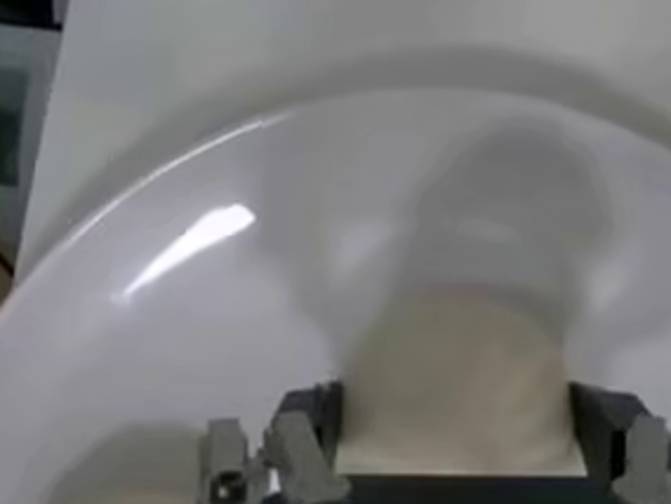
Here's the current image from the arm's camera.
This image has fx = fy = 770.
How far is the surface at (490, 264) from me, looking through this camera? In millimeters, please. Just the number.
248
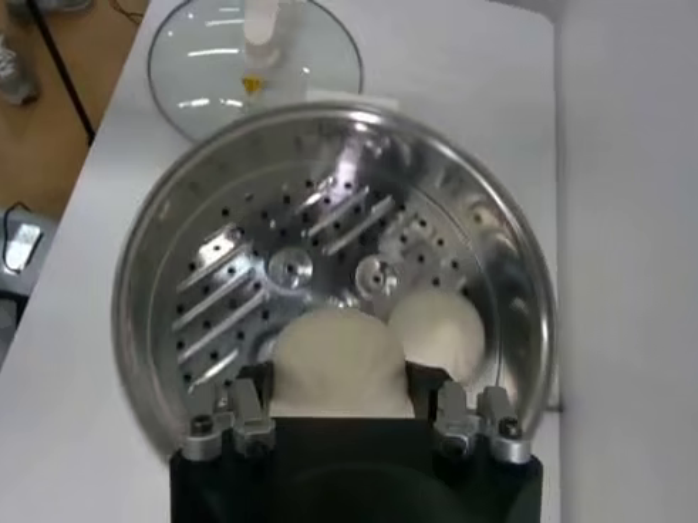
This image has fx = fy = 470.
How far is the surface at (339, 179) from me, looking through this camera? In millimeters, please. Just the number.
416
